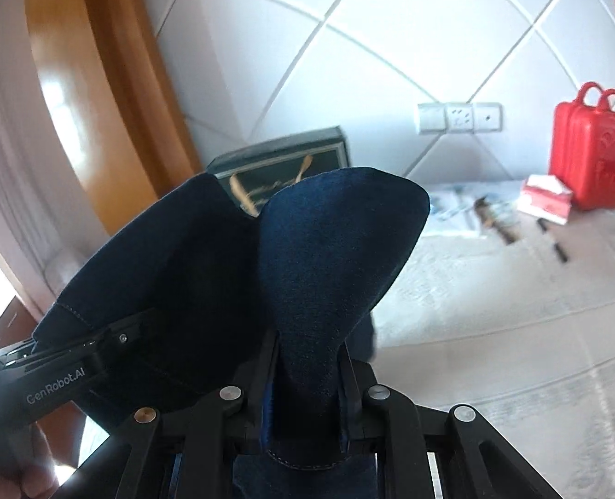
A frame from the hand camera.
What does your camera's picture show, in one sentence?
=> It shows a black gripper holding dark blue fabric in front of a pale covered surface with various items on it, against a white wall.
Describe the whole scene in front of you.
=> My black gripper is holding up a piece of dark blue fabric with visible stitching, which fills much of the view. Behind it is a surface with a pale cloth cover, holding a dark green box, a red case with handles and a few small items. The wall at the back is white with diagonal lines and has a row of white switches and sockets.
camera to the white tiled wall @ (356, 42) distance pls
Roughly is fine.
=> The white tiled wall @ (356, 42) lies at roughly 52 centimetres from the camera.
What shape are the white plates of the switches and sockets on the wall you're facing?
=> Roughly square
